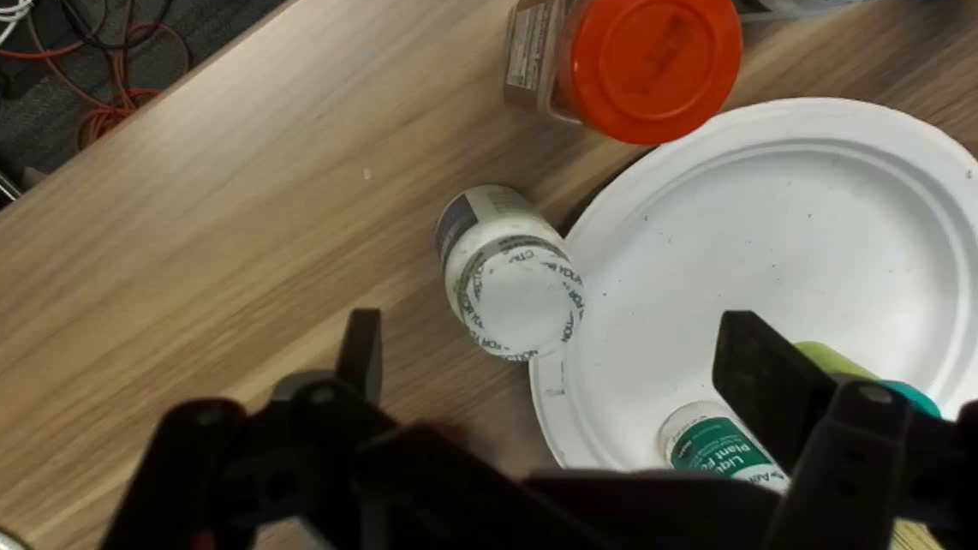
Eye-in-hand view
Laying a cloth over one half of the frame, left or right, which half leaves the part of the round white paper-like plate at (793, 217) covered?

right

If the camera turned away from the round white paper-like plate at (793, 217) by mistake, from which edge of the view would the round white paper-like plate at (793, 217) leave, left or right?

right

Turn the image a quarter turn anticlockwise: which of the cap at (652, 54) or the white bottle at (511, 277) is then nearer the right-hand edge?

the white bottle

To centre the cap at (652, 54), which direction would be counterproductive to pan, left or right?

left

